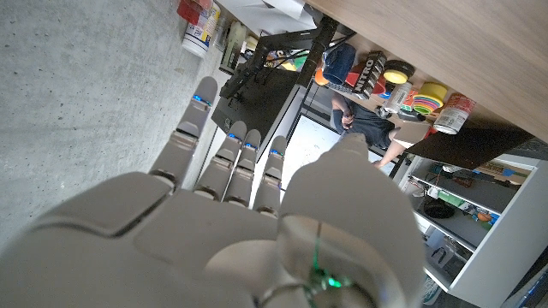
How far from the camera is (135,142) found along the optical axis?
0.83m

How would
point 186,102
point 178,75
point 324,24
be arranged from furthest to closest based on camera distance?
point 186,102 → point 178,75 → point 324,24

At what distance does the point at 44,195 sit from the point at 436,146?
1323 mm

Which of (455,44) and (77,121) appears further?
(77,121)

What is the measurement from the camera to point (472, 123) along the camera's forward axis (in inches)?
26.78

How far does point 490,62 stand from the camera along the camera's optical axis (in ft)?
1.13

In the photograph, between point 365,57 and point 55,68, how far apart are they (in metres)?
0.85

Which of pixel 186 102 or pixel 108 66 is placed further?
pixel 186 102

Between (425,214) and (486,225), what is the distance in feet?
1.57

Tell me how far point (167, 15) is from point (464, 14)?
0.84 meters

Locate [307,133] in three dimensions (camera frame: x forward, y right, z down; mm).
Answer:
(1954, 387, -236)

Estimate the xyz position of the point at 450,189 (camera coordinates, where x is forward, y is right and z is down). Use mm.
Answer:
(1793, 1705, 270)

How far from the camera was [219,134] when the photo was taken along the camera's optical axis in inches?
86.48

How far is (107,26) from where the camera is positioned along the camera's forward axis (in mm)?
509

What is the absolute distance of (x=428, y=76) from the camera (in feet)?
1.88

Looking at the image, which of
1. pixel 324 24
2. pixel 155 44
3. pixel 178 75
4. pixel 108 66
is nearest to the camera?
pixel 324 24

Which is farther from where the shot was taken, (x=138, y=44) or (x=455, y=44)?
(x=138, y=44)

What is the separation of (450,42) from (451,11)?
0.240 ft

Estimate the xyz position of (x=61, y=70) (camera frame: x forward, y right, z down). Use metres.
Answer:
(0.446, -0.491, -0.191)

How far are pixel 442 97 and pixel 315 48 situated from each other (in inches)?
16.78

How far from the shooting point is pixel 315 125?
76.20 inches

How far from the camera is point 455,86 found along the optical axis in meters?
0.46

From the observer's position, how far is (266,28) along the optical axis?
2.633 feet
